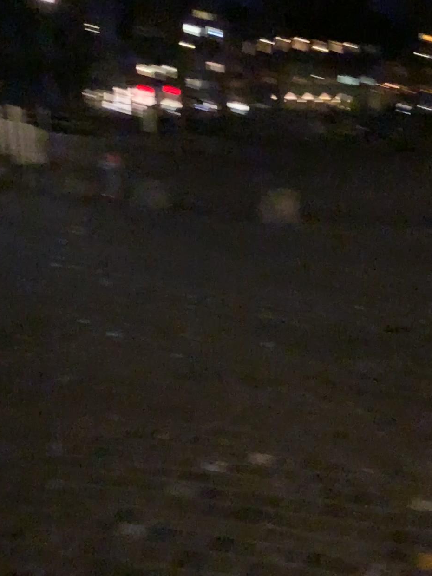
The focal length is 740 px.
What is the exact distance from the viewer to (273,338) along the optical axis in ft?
14.1

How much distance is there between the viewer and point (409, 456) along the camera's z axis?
2760 millimetres

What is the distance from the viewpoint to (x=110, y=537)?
7.59 feet

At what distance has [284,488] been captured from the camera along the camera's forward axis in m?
2.58

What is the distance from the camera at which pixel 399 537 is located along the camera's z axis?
7.35ft

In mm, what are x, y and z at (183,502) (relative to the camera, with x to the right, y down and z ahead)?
(-113, 742, 2513)

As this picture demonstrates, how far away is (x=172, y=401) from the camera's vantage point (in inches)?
135

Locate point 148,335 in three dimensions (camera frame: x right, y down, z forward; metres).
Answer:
(-0.41, 0.29, 4.45)

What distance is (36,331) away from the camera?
15.0 ft

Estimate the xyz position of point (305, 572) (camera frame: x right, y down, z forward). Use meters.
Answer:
(0.26, 0.82, 2.08)

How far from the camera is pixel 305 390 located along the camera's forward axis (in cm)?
348

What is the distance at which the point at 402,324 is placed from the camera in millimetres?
4498
